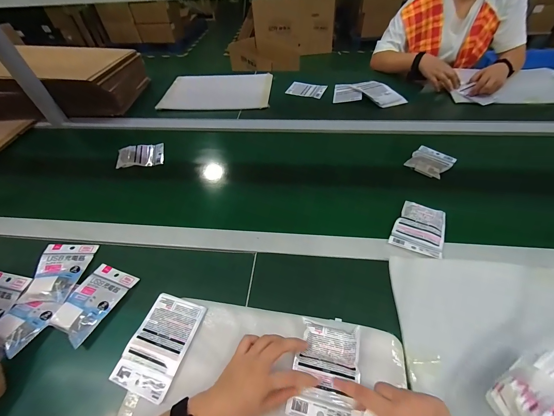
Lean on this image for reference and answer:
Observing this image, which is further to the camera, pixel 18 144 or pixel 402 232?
pixel 18 144

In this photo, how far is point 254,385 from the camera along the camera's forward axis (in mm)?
342

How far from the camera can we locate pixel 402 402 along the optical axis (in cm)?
31.0

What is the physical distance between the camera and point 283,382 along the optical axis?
0.35 m

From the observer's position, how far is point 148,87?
1061 millimetres

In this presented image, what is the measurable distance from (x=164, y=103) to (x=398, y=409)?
104.9 centimetres

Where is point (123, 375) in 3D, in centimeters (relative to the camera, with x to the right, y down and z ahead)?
(-24.1, 26.3, 40.2)

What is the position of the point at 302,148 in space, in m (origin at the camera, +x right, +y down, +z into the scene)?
(0.087, -0.204, 0.877)

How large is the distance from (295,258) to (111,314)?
0.38 metres

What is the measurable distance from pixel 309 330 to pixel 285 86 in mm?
883

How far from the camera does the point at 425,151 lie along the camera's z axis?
2.391 ft

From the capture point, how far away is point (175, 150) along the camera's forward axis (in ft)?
3.27

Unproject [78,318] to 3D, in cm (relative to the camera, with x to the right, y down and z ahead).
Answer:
(-34.0, 18.9, 44.0)

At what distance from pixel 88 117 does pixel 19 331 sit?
0.79m

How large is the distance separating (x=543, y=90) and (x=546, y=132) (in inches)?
7.26

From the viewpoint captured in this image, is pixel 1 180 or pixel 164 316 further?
pixel 1 180

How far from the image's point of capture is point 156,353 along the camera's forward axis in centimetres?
41.4

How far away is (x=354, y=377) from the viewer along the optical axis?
1.239 ft

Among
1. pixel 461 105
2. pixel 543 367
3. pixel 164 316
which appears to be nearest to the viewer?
pixel 543 367

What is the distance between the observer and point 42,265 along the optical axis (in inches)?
20.41

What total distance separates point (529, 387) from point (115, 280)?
66.1 cm

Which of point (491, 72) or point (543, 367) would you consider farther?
point (491, 72)

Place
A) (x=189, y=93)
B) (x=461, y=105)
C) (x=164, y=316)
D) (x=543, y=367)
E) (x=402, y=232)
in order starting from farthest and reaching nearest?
(x=189, y=93) → (x=461, y=105) → (x=402, y=232) → (x=164, y=316) → (x=543, y=367)
